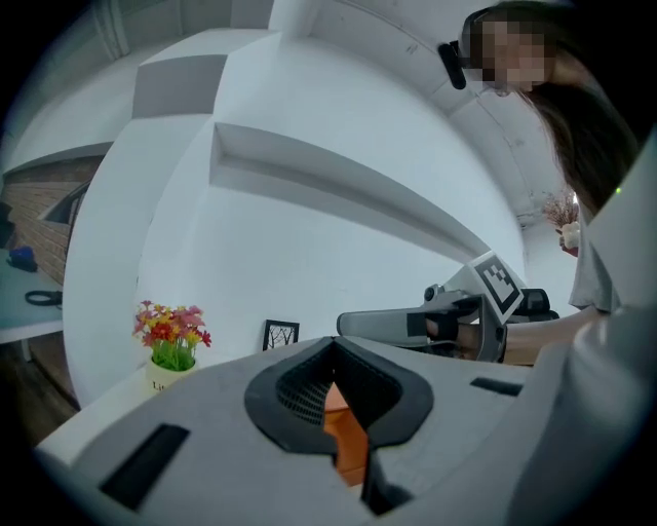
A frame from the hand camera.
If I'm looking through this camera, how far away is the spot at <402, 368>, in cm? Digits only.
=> 6.3
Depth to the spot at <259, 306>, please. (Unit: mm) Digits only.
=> 481
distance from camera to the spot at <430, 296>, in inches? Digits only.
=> 6.6
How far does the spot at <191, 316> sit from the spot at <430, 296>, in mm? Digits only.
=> 409
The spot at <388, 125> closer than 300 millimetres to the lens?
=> No.
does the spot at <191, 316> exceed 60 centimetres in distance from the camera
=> No.
